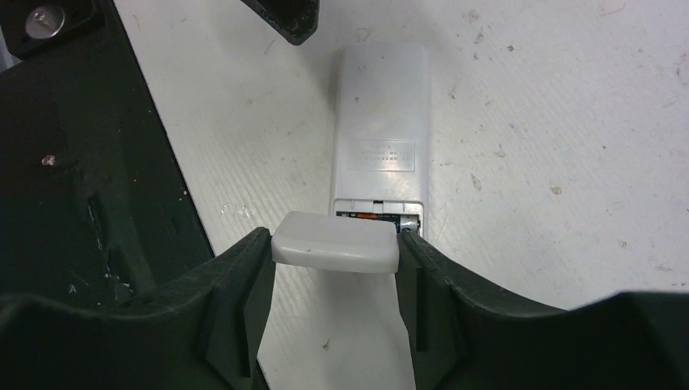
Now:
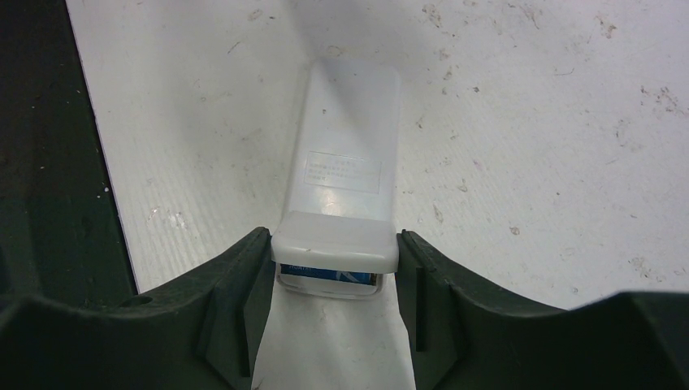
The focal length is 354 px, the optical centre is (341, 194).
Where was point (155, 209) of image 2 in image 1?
[225, 204]
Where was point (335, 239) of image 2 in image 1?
moved
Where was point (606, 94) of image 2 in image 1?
[667, 26]
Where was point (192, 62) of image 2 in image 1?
[235, 68]
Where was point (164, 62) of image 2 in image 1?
[212, 73]
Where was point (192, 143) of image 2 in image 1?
[247, 143]
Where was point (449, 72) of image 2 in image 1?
[480, 34]
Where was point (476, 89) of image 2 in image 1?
[510, 48]
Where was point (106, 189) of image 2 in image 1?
[185, 192]
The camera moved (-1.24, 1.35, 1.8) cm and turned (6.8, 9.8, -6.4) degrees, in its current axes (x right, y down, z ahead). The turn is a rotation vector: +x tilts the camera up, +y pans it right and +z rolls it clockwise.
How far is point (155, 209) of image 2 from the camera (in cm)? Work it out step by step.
In image 1: (225, 204)
Lens distortion: small
Without the rotation = (225, 204) rotated by (-6.8, -9.8, 6.4) degrees = (149, 231)
Shift in y = 231 - 209 = 22 px
Pixels from centre = 231 - 194 = 37 px
Depth = (focal length × move down - pixels from centre × move ahead) / shift = (354 × 1.35 - 37 × 1.8) / 22 = (477.9 - 66.6) / 22 = 411.3 / 22 = 18.7 cm
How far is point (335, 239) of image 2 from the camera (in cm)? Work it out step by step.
In image 1: it moved, so can't triangulate
Estimated depth ≈ 13.8 cm
